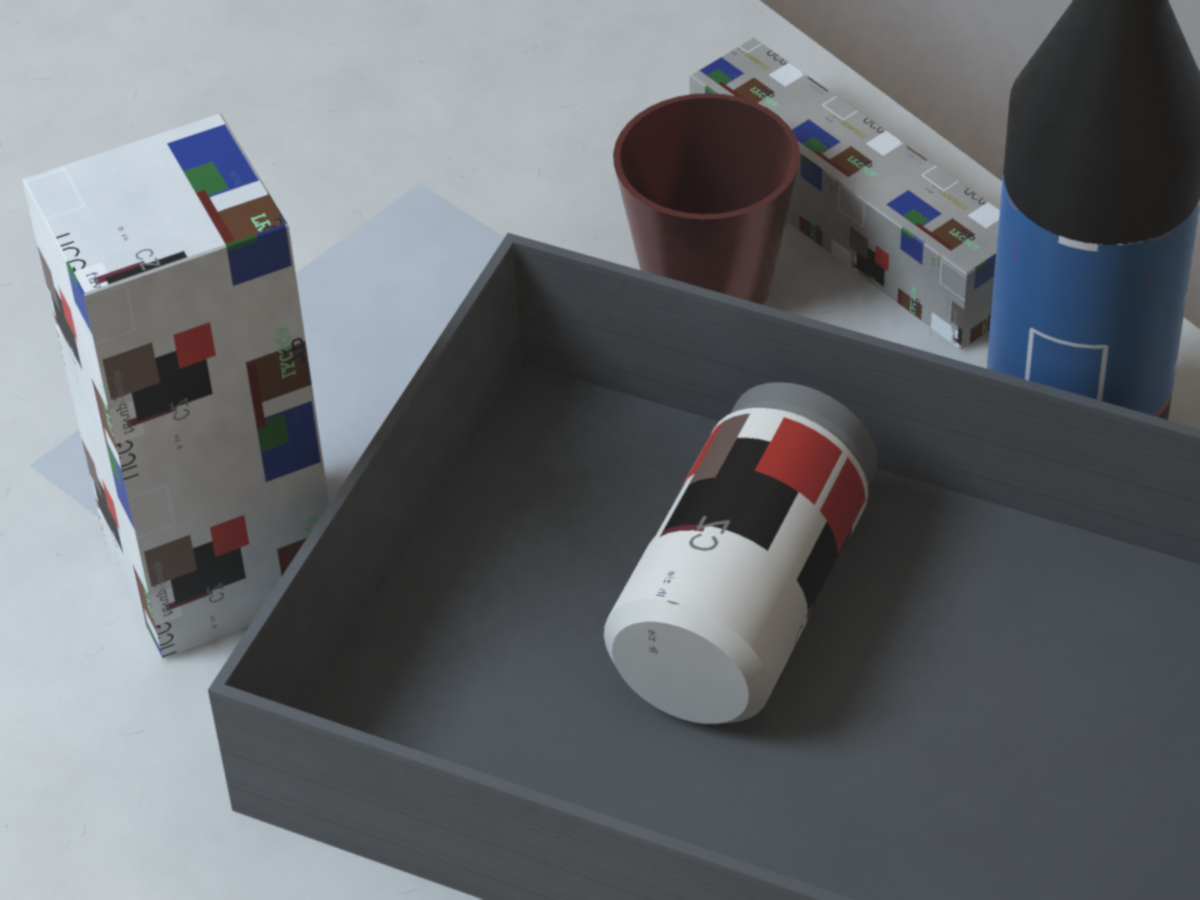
- Can u tell how long the jar located at 743,555 is
- 14.2 centimeters.
- Find the true width of the cup located at 708,176.
- 7.5 centimeters.
- I'm curious how wide the jar located at 743,555 is.
- 6.7 centimeters.
- Which one is closer up, the cup located at 708,176 or the jar located at 743,555?
- The jar.
- I'm wondering how far the jar located at 743,555 is from the box located at 184,372.
- 22.1 centimeters.
